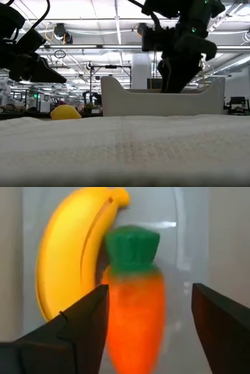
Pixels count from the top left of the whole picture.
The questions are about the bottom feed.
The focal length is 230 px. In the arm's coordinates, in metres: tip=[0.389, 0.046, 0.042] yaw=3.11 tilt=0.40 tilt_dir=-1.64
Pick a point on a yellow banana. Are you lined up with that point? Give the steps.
Yellow banana: pixel (68, 252)
Going straight down, the gripper lands at: (148, 292)
Offset right in the image ≈ -0.041 m
Offset up in the image ≈ 0.020 m
Image right, in the arm's axes = (cos(yaw), sin(yaw)) = (cos(3.11), sin(3.11)) = (-1.000, 0.032)
Image up, in the arm's axes = (-sin(yaw), cos(yaw)) = (-0.032, -1.000)
Move = offset right · image right + offset up · image up = -0.041 · (-1.000, 0.032) + 0.020 · (-0.032, -1.000) = (0.040, -0.021) m
Target = tip + move = (0.389, 0.046) + (0.040, -0.021) = (0.429, 0.025) m
Distance to move = √(0.040² + (-0.021)²) = 0.045 m
Lined up (within 0.02 m)? 0.045 ≥ 0.02, so no
